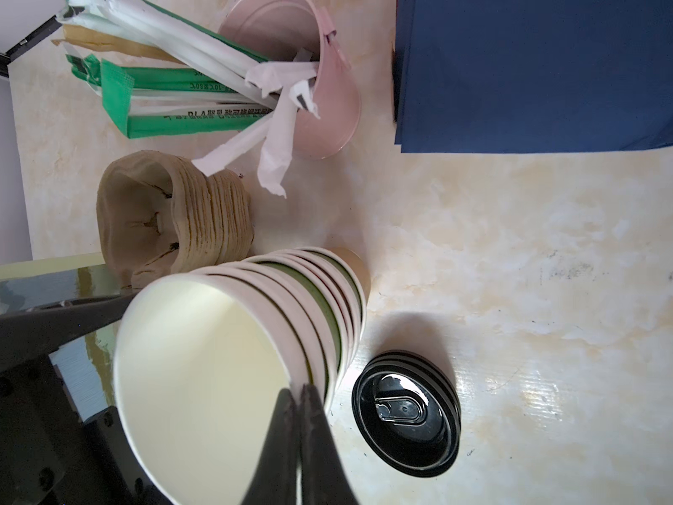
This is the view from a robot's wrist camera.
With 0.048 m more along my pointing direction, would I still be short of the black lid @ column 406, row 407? Yes
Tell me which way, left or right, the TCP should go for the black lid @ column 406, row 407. Easy: right.
